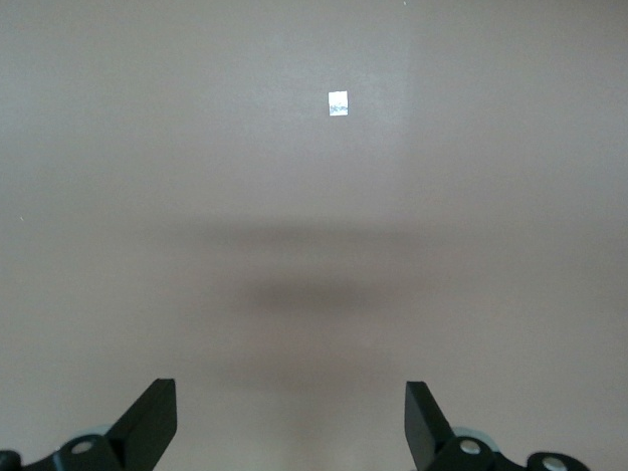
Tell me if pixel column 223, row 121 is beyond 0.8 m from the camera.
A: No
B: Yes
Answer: A: No
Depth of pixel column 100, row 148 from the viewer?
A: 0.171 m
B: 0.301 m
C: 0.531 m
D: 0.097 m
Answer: C: 0.531 m
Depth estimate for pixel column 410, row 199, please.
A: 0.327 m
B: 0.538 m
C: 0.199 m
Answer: B: 0.538 m
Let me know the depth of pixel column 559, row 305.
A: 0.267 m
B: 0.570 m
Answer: B: 0.570 m
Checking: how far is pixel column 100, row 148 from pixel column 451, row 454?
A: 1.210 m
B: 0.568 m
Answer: B: 0.568 m
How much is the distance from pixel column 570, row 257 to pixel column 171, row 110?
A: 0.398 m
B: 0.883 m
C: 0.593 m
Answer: C: 0.593 m
